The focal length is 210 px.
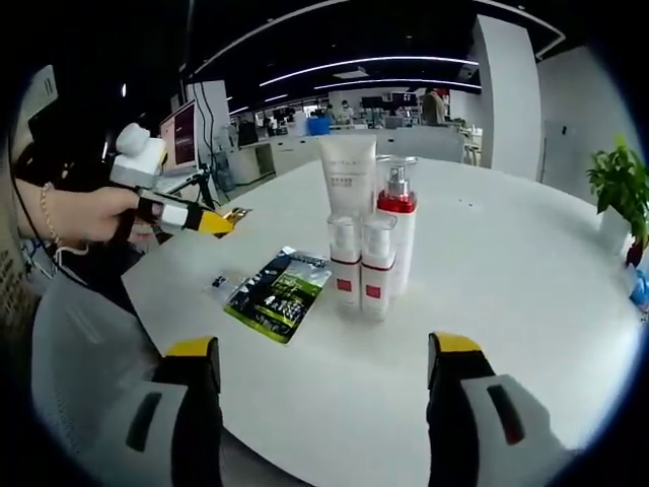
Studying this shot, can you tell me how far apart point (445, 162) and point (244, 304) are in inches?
39.66

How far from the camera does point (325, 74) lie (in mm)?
4082

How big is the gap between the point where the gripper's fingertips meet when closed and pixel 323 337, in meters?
0.103

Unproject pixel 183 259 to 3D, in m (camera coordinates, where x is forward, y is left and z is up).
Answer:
(0.393, 0.305, -0.036)

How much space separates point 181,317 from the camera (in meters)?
0.254

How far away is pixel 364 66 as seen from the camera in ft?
12.020

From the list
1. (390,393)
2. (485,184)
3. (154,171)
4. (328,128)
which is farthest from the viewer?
(328,128)

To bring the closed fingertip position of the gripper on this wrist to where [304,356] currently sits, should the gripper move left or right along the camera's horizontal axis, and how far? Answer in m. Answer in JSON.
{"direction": "left", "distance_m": 0.030}

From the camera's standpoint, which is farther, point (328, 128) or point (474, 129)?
point (474, 129)

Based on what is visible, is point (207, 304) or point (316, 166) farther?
point (316, 166)

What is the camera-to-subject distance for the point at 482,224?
365mm

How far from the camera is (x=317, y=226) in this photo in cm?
43.4

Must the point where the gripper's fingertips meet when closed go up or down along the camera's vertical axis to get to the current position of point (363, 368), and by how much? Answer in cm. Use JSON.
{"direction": "down", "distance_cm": 6.8}

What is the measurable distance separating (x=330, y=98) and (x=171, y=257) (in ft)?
18.289

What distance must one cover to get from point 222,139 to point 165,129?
3.262 m

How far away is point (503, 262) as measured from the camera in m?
0.262

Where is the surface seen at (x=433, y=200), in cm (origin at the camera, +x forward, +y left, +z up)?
(48.9, -28.3, 10.8)

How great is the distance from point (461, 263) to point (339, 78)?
5.776m

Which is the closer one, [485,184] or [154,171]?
[154,171]

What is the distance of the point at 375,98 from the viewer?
4.070 meters

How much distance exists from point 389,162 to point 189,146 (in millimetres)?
637

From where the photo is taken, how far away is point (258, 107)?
4.728 metres

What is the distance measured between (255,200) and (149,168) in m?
0.459

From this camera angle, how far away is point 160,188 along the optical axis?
507 millimetres

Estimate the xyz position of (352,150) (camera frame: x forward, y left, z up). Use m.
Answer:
(0.192, -0.028, 0.089)

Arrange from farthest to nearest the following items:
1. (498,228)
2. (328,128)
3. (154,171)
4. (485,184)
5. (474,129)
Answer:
1. (474,129)
2. (328,128)
3. (485,184)
4. (498,228)
5. (154,171)

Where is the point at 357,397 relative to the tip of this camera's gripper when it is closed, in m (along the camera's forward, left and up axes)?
(0.027, -0.020, -0.085)
